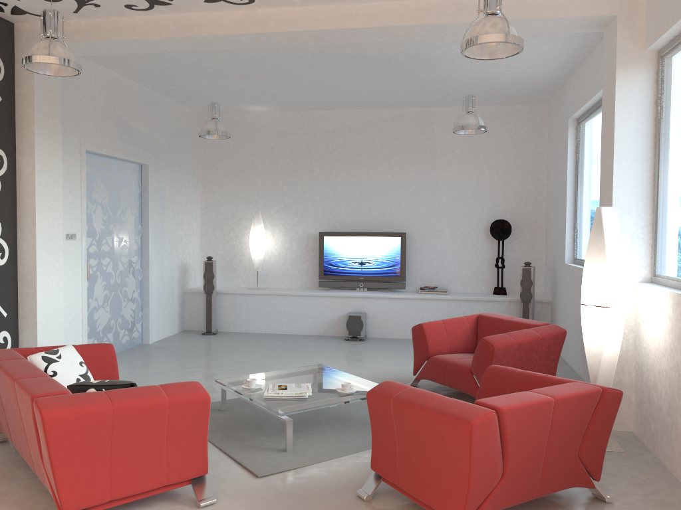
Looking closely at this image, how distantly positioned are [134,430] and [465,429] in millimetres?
1752

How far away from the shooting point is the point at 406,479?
3.28 metres

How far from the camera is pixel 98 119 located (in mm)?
6883

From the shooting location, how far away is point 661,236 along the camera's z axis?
4.52m

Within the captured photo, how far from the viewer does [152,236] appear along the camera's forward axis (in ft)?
26.9

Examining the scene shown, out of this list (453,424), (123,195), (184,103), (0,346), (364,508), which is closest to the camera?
(453,424)

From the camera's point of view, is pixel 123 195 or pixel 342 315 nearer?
pixel 123 195

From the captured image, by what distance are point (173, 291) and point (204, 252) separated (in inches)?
44.9

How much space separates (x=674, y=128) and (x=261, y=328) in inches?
250

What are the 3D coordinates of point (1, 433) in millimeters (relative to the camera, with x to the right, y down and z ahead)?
(-2405, 1268, 4187)

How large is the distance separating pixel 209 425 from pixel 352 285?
4673 millimetres

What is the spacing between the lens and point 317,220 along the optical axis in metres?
9.48

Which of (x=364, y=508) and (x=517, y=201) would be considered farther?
(x=517, y=201)

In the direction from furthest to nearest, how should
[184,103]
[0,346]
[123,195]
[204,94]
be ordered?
1. [184,103]
2. [204,94]
3. [123,195]
4. [0,346]

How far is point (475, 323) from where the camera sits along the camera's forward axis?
6095 mm

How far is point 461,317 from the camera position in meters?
6.06

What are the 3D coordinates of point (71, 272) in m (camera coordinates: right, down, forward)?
(-2.93, 0.19, 6.42)

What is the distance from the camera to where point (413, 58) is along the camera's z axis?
651cm

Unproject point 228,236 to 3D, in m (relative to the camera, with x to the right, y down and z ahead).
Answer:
(-1.85, -0.31, 9.74)

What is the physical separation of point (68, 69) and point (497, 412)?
375cm

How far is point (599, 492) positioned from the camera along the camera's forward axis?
136 inches

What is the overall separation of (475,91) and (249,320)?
4719 mm

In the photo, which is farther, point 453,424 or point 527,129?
point 527,129
